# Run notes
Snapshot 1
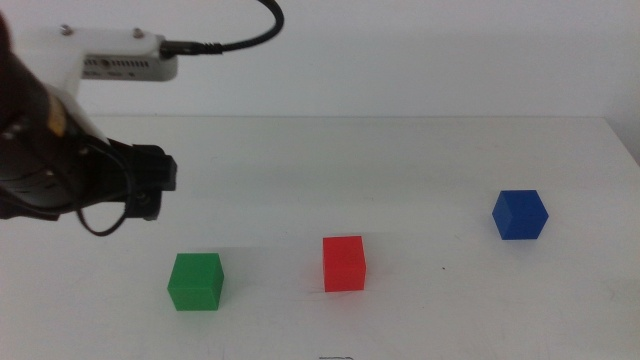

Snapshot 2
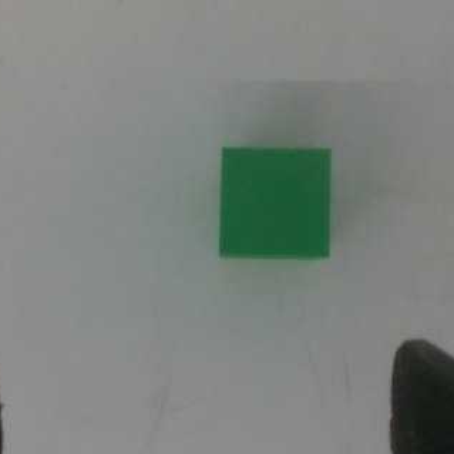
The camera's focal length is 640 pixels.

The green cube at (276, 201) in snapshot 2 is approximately five centimetres in width.
